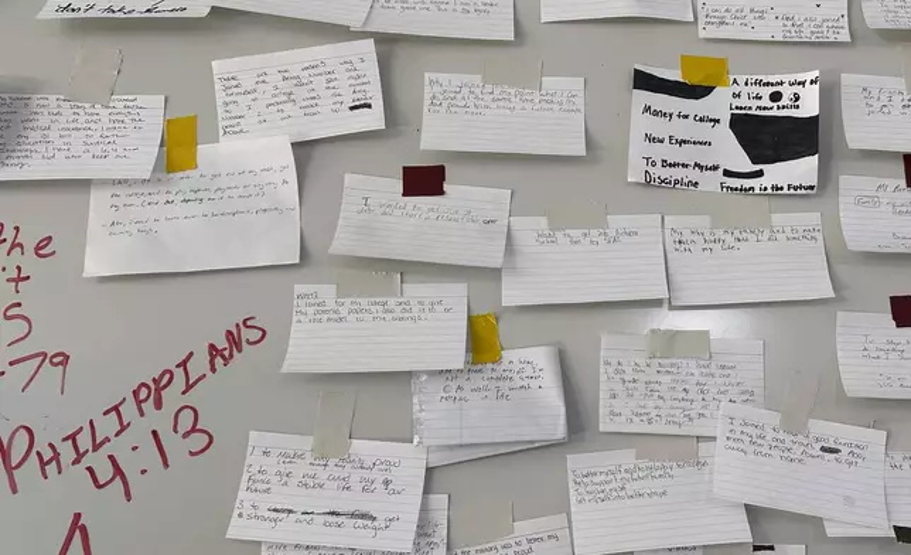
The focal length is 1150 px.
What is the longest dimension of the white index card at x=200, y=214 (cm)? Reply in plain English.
Somewhere around 15.2 centimetres.
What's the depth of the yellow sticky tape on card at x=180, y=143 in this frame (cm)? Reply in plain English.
That's 82.2 centimetres.
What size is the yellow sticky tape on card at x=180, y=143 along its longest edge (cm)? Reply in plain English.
3.8 centimetres.
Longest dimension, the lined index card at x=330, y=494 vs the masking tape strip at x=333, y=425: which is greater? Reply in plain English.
The lined index card wins.
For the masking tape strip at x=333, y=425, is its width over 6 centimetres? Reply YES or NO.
NO.
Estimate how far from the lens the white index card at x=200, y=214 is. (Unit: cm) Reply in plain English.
It's roughly 81.0 centimetres from the lens.
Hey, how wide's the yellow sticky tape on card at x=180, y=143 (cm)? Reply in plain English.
It's about 2.2 centimetres across.
